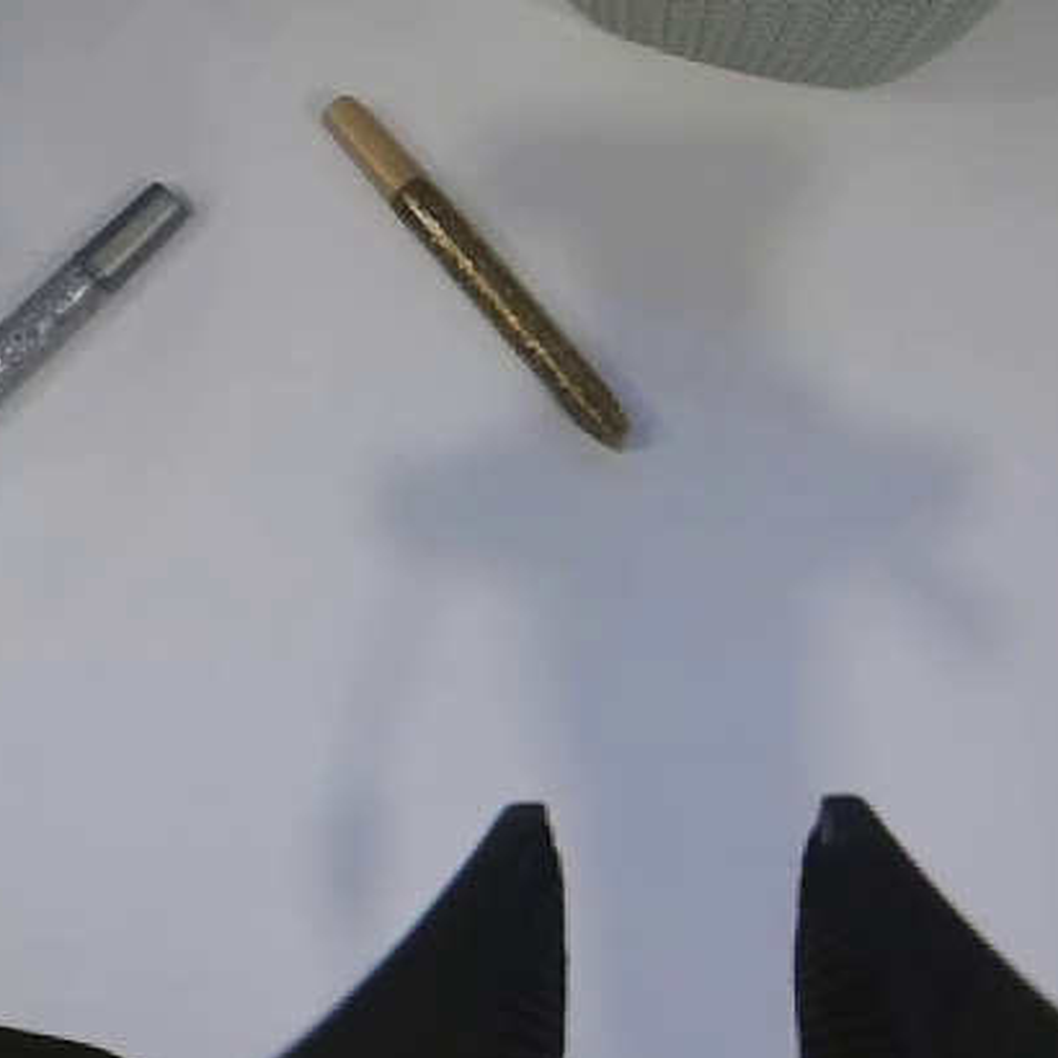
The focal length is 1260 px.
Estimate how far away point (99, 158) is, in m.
0.369
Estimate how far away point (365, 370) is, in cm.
37.2
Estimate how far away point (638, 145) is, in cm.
39.1
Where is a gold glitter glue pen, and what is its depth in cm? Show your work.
Position in the image: (388, 166)
Opposite edges: (333, 101), (622, 438)
Apparent span = √((622 - 333)² + (438 - 101)²) = 444 px
Physical span ≈ 12.9 cm
Distance from the camera = focal length · physical span / apparent span = 1260 · 12.9 / 444 = 36.6 cm
